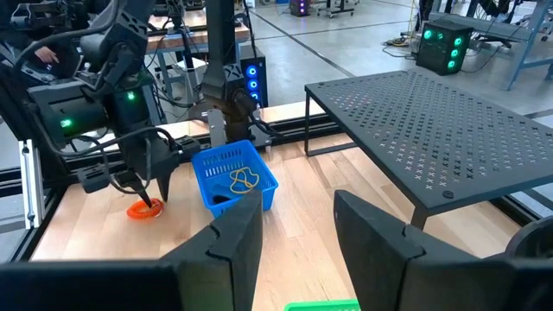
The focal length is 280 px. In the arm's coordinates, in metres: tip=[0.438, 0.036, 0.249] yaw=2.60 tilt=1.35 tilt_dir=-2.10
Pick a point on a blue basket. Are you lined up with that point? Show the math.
Blue basket: at (219, 160)
Where the gripper would land if it went straight down: below the picture
Error right in the picture ≈ -0.134 m
Error up in the picture ≈ 0.358 m
Picture right, in the arm's axes = (cos(yaw), sin(yaw)) = (cos(2.60), sin(2.60)) = (-0.857, 0.516)
Picture up, in the arm's axes = (-sin(yaw), cos(yaw)) = (-0.516, -0.857)
Move = error right × picture right + error up × picture up = -0.134 × (-0.857, 0.516) + 0.358 × (-0.516, -0.857) = (-0.070, -0.376) m
New position = tip + move = (0.438, 0.036) + (-0.070, -0.376) = (0.368, -0.340) m
Length of the move = √((-0.070)² + (-0.376)²) = 0.382 m
Lined up (within 0.02 m)? 0.382 ≥ 0.02, so no
